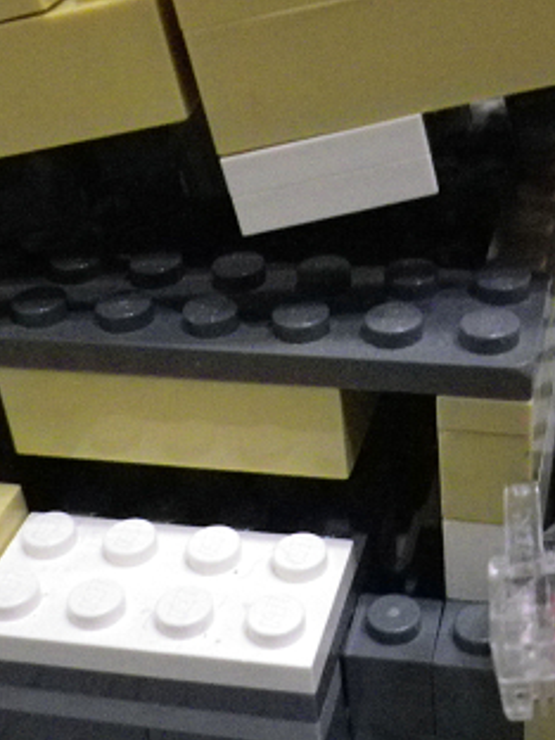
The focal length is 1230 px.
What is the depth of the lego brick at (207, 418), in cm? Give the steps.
Opposite edges: (1, 406), (364, 434)
Physical span ≈ 3.4 cm
Span in the image = sqrt((364 - 1)^2 + (434 - 406)^2) = 364 px
Distance = focal length * physical span / span in the image = 1230 * 3.4 / 364 = 11.5 cm
